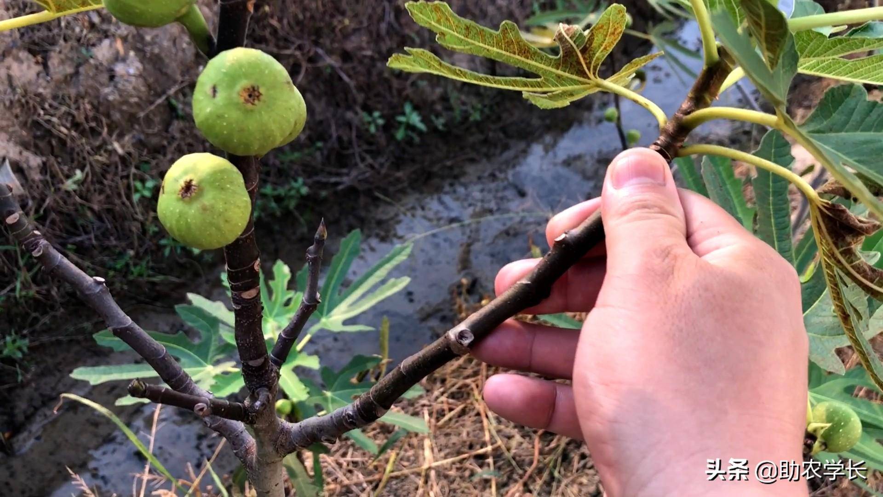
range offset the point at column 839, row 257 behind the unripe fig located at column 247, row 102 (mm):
112
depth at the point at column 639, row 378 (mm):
398
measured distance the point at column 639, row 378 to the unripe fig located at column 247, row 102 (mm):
273
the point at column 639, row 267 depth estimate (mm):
408
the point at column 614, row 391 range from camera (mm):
408
